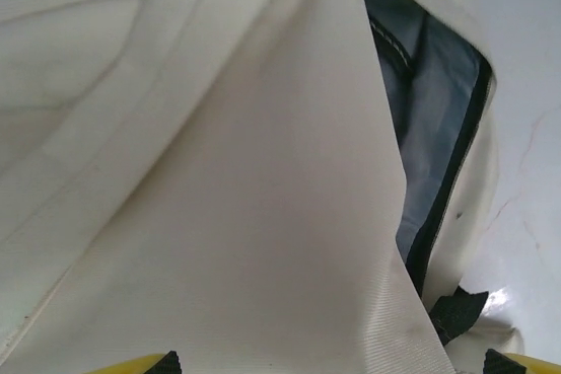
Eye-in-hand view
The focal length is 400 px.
Keeping the gripper fixed, to line up with it the backpack at pixel <241, 193> would have to be pushed in this view to the right.
In image terms, the vertical direction the black zip at pixel <418, 258> must move to reach the backpack at pixel <241, 193> is up.
The backpack at pixel <241, 193> is placed, relative to the black zip at pixel <418, 258>, to the left in this shot.
